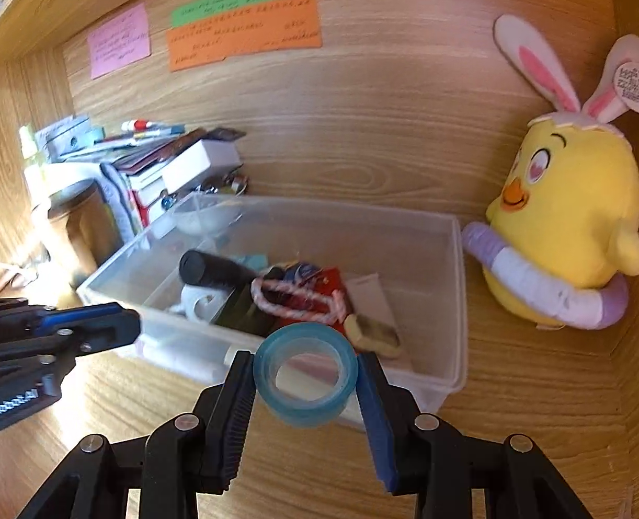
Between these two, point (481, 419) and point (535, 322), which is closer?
point (481, 419)

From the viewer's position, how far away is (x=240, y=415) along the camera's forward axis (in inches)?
3.39

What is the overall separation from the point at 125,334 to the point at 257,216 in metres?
0.178

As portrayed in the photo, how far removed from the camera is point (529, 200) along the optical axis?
0.194 metres

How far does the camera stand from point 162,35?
313mm

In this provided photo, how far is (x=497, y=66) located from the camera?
9.37 inches

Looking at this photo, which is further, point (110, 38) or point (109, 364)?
point (110, 38)

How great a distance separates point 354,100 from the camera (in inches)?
12.26

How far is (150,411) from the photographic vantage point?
0.633ft

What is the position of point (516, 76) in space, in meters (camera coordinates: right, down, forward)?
(0.193, -0.182, 0.235)

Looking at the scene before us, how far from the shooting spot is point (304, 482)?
0.505 feet

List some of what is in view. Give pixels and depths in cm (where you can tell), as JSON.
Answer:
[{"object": "blue tape roll", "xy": [307, 373], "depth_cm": 15.2}, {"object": "clear plastic bin", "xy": [458, 301]}]

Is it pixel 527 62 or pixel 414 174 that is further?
pixel 414 174

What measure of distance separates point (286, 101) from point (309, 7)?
0.379 ft

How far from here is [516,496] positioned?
45 mm

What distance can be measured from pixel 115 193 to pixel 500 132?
1.404 feet

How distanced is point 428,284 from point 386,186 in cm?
13.0

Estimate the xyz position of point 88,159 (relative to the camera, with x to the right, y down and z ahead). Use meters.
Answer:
(-0.271, -0.126, 0.300)
